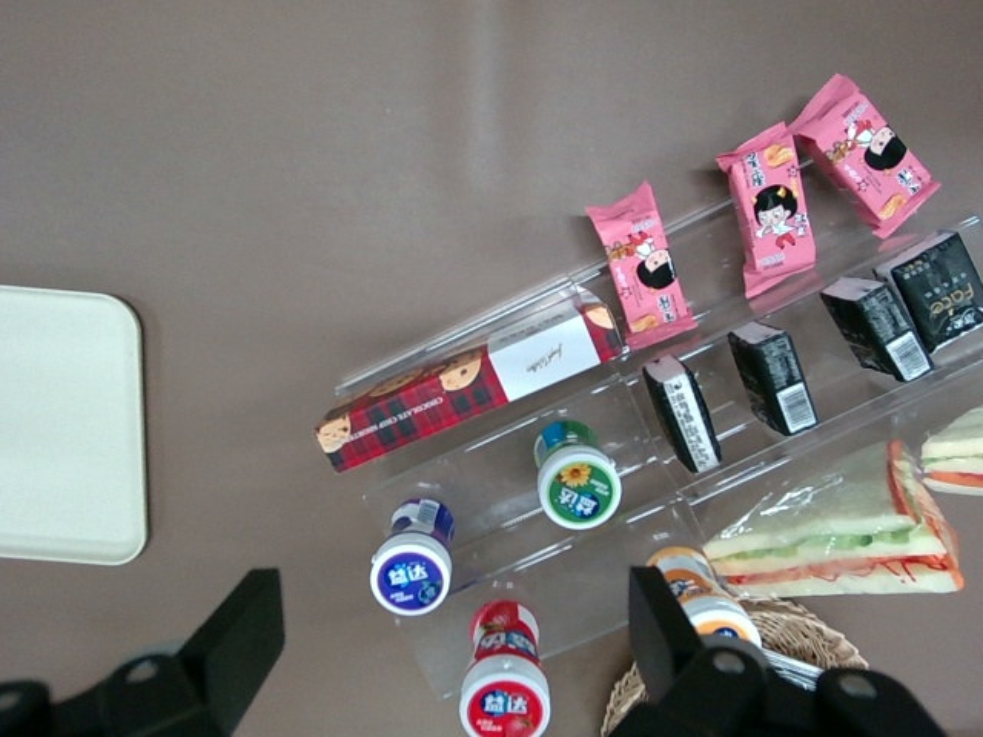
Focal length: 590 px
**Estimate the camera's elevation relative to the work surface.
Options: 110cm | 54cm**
54cm

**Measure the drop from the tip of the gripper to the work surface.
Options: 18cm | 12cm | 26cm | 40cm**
40cm

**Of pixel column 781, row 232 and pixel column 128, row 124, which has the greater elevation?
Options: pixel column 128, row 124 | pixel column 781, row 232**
pixel column 781, row 232

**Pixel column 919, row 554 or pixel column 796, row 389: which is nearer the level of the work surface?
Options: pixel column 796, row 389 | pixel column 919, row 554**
pixel column 796, row 389

